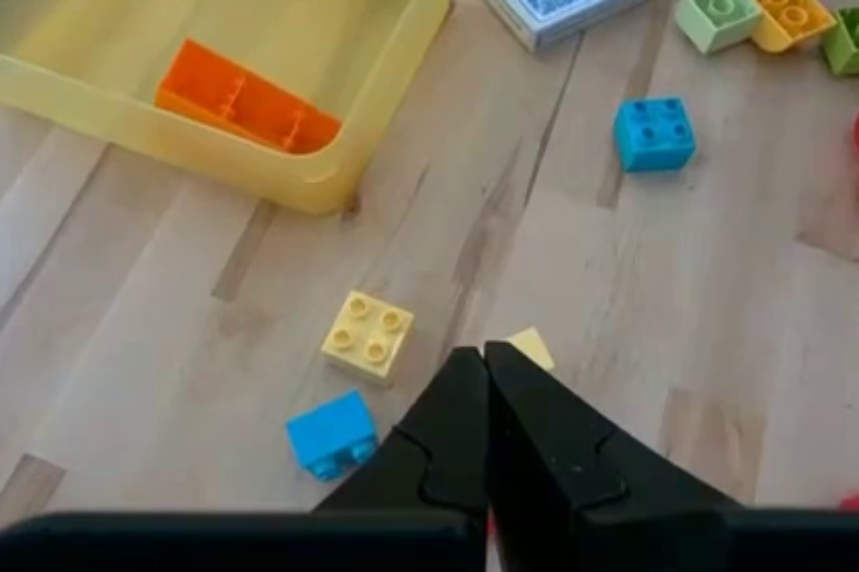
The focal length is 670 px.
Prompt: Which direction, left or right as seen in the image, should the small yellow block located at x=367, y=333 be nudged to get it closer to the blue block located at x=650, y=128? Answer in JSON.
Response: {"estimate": "right"}

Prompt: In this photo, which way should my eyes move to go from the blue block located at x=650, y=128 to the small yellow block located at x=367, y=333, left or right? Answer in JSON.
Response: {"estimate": "left"}

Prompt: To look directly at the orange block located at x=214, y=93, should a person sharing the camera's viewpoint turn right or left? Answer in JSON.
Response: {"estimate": "left"}

